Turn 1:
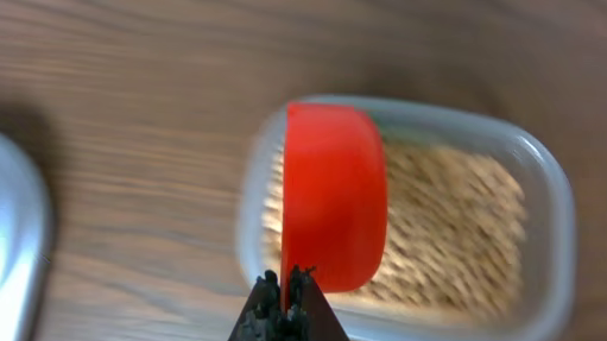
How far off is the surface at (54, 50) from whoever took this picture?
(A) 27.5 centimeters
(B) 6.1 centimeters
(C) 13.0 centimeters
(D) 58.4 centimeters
(A) 27.5 centimeters
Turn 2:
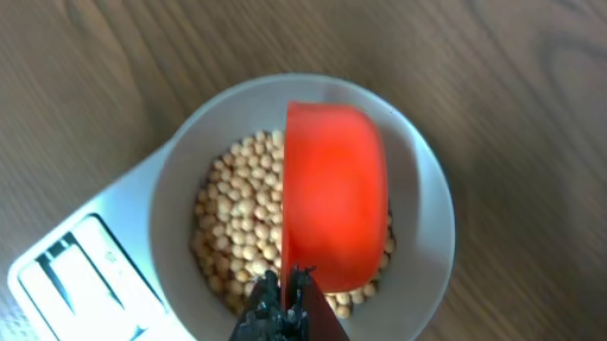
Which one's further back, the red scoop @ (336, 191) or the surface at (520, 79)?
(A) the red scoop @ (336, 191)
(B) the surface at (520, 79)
(B) the surface at (520, 79)
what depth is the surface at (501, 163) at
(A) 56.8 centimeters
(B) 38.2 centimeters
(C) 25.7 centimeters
(C) 25.7 centimeters
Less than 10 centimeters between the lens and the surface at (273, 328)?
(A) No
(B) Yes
(B) Yes
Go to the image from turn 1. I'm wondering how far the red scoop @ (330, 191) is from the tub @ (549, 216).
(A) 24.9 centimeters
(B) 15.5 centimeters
(B) 15.5 centimeters
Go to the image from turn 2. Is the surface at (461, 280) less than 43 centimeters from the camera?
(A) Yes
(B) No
(A) Yes
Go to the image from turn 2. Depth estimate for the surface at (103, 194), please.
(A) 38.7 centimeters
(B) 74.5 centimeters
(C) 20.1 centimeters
(C) 20.1 centimeters
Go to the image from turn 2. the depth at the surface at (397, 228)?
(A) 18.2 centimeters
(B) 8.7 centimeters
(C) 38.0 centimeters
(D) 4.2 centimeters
(A) 18.2 centimeters
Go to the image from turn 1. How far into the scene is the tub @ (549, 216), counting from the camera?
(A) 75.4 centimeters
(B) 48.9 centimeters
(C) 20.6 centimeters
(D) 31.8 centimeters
(C) 20.6 centimeters
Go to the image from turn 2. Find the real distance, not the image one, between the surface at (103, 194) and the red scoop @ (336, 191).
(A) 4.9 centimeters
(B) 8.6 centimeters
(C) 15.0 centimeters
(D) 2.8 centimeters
(C) 15.0 centimeters
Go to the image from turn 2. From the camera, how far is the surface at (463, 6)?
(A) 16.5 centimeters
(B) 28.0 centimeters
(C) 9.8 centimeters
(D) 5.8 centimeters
(B) 28.0 centimeters
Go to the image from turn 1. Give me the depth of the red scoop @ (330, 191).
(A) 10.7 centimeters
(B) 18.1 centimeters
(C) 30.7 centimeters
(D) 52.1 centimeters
(A) 10.7 centimeters
